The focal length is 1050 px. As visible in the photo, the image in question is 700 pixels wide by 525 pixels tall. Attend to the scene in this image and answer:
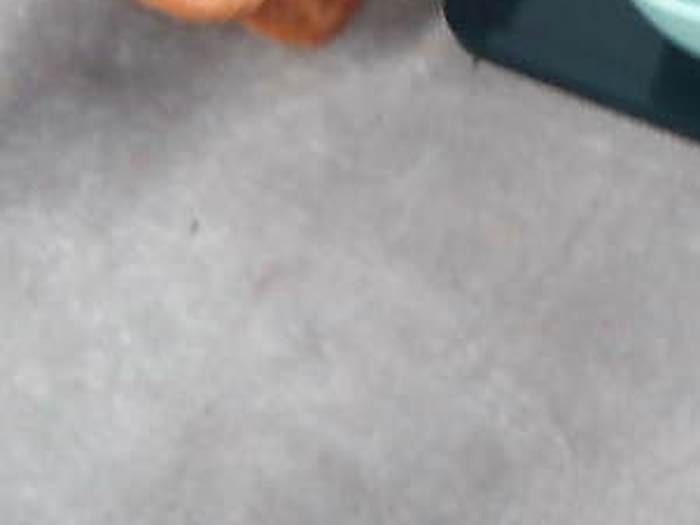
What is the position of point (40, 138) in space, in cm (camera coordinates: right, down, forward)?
(-12.9, -5.1, 46.9)

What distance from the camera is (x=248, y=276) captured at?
0.386 m

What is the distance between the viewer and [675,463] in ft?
0.937

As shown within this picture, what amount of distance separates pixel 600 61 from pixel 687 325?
10.3 centimetres

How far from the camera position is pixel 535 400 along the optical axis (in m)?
0.313

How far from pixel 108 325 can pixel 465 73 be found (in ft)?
0.530

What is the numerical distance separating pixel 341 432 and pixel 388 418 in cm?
1.7

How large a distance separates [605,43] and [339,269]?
0.119m

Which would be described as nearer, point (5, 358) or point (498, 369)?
point (498, 369)

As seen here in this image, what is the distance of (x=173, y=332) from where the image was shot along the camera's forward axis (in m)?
0.390

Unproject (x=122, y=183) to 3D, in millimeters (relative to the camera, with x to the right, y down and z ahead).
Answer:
(-89, -31, 436)

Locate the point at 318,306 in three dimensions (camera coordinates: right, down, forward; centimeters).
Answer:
(-1.1, 1.5, 36.6)

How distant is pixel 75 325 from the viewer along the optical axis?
41.3 cm

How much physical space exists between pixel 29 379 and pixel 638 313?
23.1 centimetres

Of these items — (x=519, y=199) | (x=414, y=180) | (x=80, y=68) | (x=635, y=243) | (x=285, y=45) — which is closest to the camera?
(x=635, y=243)

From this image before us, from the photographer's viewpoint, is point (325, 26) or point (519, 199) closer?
point (519, 199)

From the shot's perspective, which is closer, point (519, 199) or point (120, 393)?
point (519, 199)

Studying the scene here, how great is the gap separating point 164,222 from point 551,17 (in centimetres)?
16.3

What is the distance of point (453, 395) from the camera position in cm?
32.6

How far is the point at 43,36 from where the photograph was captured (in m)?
0.500

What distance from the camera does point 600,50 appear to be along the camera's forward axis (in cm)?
36.0

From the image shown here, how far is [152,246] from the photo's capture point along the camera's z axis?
1.357ft

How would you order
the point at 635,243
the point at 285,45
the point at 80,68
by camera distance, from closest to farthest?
the point at 635,243 < the point at 285,45 < the point at 80,68
